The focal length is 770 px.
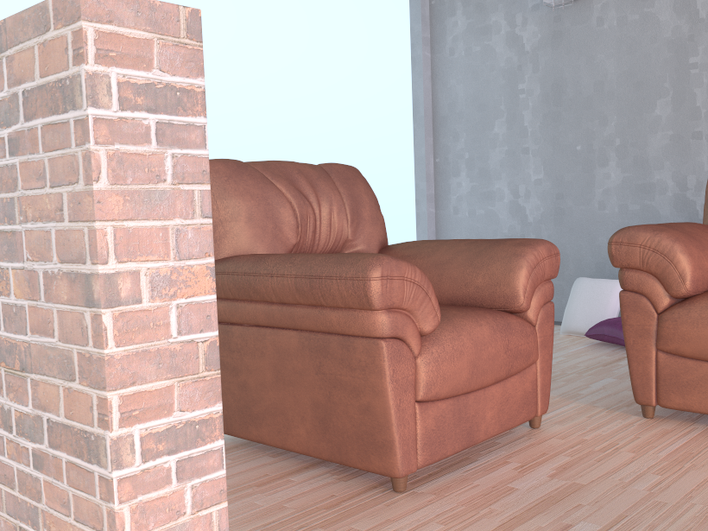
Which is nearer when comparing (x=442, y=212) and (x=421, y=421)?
(x=421, y=421)

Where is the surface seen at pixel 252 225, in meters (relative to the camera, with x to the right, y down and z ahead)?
(-0.31, -0.12, 2.40)

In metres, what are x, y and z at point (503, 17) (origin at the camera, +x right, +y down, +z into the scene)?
(0.94, -1.55, 4.78)

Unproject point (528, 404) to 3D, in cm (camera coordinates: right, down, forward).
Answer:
(55, 44, 239)

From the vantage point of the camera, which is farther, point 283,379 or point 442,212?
point 442,212

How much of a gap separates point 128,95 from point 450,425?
4.30 ft

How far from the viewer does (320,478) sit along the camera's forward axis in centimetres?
211

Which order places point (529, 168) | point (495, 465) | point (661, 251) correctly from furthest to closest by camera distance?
1. point (529, 168)
2. point (661, 251)
3. point (495, 465)

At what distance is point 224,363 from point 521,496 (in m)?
0.96

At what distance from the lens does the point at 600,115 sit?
4.38 meters

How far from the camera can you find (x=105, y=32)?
1112 mm

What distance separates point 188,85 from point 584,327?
3374 mm

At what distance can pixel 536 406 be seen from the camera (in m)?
2.43

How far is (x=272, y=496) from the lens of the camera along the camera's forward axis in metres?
2.00

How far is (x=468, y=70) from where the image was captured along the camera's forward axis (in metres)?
4.99

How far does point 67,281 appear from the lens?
1.18 meters

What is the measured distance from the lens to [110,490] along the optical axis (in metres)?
1.14

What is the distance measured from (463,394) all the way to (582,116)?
2835 millimetres

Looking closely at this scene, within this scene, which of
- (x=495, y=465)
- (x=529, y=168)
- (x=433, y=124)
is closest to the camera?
(x=495, y=465)

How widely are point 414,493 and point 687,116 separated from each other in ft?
9.79

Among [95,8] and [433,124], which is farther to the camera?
[433,124]

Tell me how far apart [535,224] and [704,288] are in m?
2.27

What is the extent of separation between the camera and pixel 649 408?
2536 mm
